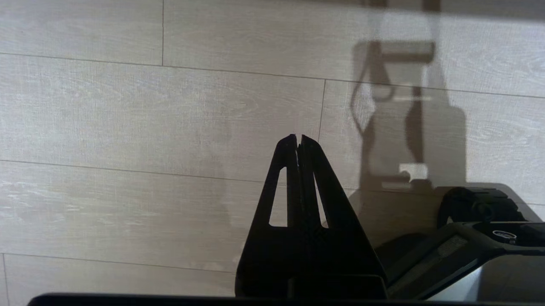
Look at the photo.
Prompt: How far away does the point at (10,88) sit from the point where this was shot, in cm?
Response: About 50 centimeters.

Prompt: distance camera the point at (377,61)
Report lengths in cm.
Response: About 48 centimeters.

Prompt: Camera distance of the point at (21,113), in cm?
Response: About 51 centimeters.

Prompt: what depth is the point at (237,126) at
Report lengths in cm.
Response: About 51 centimeters.

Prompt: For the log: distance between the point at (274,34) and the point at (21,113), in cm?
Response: About 49 centimeters.

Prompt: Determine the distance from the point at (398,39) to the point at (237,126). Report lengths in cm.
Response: About 32 centimeters.

